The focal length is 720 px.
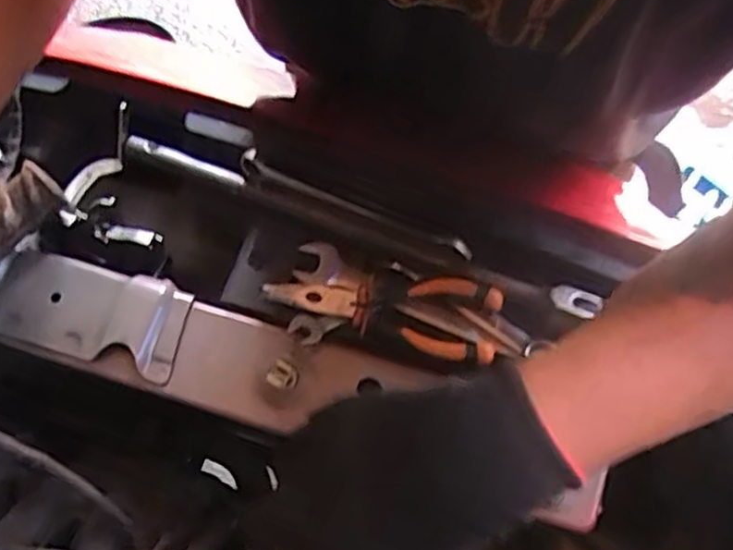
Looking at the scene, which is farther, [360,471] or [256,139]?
[256,139]

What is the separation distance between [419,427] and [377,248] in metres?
0.22

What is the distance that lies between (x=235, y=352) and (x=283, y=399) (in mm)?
48

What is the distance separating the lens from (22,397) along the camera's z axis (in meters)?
0.55

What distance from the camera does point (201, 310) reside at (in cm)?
48.5

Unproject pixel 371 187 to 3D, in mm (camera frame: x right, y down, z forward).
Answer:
(3, -60, 502)

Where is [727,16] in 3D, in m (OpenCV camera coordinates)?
(0.141, -0.100, 0.293)

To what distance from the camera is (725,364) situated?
0.29 meters

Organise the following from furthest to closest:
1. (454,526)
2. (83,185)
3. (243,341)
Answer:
1. (83,185)
2. (243,341)
3. (454,526)

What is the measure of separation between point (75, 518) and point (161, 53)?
4.377ft

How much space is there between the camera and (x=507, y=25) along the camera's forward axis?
1.060 ft

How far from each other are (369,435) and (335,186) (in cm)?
24.6

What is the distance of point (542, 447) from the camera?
0.27 m

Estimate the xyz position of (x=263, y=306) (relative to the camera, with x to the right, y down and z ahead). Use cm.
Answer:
(-7.0, 2.2, 48.7)

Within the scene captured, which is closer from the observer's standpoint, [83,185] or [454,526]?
[454,526]

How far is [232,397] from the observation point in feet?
1.51

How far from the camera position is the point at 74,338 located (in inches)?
19.01

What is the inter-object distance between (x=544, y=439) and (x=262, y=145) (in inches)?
12.40

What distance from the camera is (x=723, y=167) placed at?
1.58 meters

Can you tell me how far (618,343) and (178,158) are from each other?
0.36 metres

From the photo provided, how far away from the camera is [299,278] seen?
18.91 inches

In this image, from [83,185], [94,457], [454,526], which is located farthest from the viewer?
[94,457]

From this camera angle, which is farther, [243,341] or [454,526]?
[243,341]
